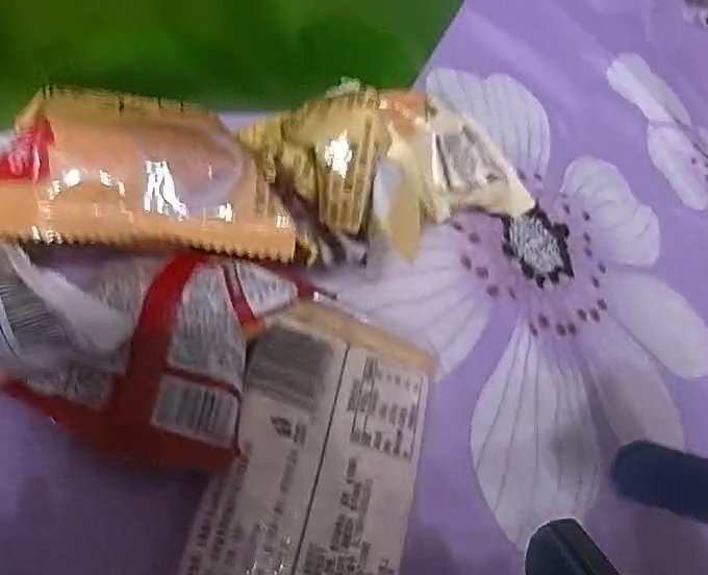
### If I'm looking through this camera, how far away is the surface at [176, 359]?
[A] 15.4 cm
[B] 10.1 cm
A

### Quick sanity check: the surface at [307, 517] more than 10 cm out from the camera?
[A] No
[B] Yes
B

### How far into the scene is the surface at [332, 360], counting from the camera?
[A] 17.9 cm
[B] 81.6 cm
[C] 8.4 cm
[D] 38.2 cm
A

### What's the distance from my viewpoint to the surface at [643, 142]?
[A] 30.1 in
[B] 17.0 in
B

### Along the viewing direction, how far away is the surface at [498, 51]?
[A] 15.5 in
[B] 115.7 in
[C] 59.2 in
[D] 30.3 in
A

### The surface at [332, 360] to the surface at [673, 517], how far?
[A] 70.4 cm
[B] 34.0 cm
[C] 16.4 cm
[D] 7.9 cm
C

